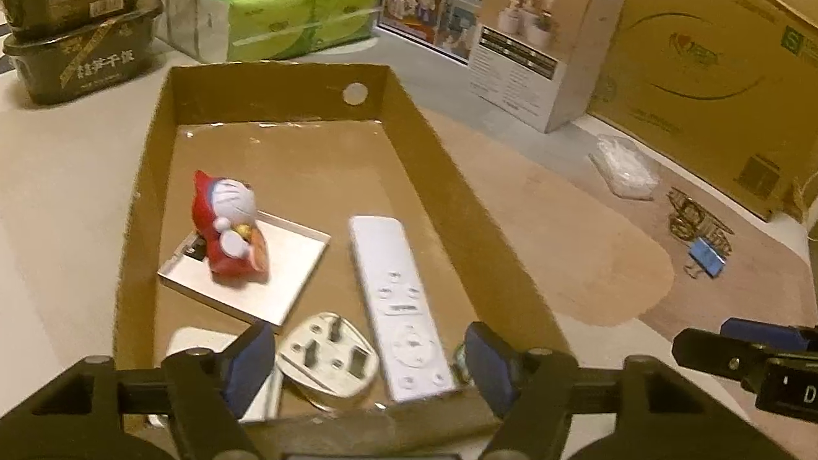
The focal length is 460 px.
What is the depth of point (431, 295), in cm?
30.6
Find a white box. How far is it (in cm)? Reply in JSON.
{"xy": [545, 41], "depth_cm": 46.6}
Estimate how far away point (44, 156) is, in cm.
36.0
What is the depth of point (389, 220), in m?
0.326
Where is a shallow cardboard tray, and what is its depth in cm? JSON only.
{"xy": [428, 135], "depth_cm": 36.3}
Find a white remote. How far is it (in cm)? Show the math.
Position in the image: (397, 295)
Edge pixels: (367, 313), (426, 297)
Size in the image = sqrt((426 - 367)**2 + (313 - 297)**2) = 61 px
Actual size ~ 3.8 cm
Distance from the camera = focal length * actual size / size in the image = 460 * 3.8 / 61 = 28.7 cm
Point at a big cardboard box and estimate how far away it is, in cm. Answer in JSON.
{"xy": [724, 10], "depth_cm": 39.8}
